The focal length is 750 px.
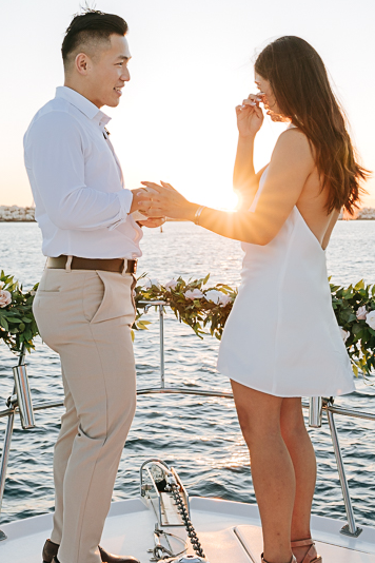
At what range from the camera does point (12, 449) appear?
931 cm

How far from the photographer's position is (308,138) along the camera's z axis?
242cm

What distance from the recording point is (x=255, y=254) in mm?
2572

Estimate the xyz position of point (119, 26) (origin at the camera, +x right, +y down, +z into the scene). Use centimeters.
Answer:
(-26, -96, 275)

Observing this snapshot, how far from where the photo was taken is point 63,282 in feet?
8.75

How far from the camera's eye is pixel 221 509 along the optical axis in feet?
11.8

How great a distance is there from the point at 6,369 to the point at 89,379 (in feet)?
44.3

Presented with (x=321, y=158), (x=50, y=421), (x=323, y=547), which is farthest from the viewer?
(x=50, y=421)

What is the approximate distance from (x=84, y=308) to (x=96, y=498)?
2.16ft

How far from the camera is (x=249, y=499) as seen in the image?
7216mm

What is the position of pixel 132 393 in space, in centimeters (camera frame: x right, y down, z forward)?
(-20, 40, 275)

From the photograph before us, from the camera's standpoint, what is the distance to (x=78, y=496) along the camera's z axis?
267cm

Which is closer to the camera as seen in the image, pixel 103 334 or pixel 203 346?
pixel 103 334

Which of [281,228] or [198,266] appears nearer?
[281,228]

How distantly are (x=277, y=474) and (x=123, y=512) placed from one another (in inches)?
52.7

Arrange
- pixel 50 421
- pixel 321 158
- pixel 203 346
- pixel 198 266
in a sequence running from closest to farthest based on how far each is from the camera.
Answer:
1. pixel 321 158
2. pixel 50 421
3. pixel 203 346
4. pixel 198 266

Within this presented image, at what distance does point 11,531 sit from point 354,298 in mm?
1784

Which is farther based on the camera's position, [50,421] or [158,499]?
[50,421]

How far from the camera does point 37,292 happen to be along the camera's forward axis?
8.95ft

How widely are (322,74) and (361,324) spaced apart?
1176 millimetres

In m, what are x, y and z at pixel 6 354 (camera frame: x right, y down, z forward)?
(-4.26, 1.70, 17.81)

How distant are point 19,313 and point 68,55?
1.19 meters

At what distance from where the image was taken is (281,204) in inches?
95.2
